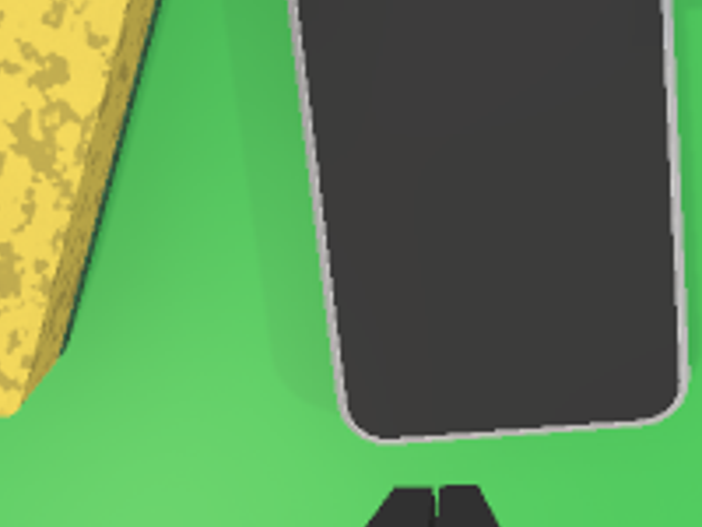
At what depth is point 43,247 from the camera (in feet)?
0.82

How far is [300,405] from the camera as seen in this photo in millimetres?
290

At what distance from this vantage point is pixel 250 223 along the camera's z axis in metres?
0.28

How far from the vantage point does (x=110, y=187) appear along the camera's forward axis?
27.9cm

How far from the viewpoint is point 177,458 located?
0.973 ft
